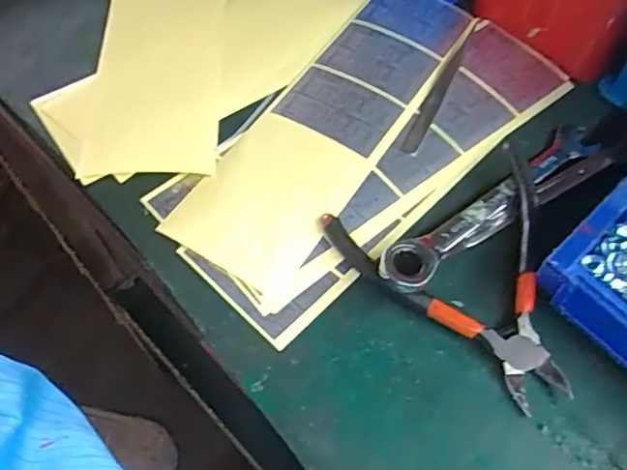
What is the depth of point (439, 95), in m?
0.386
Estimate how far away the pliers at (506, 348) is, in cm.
31.3
